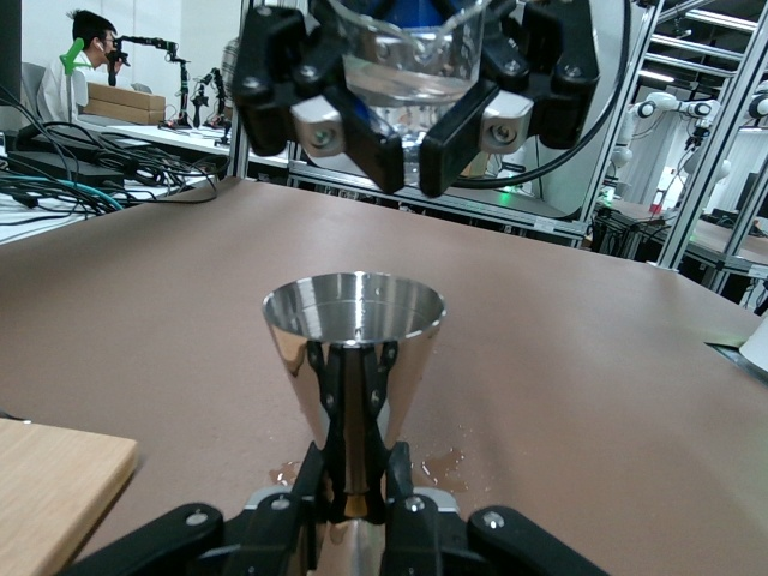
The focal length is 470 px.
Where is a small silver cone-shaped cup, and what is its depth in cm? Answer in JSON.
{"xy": [361, 357], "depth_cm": 11.4}
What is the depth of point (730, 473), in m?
0.38
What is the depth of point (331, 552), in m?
0.15
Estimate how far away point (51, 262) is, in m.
0.51
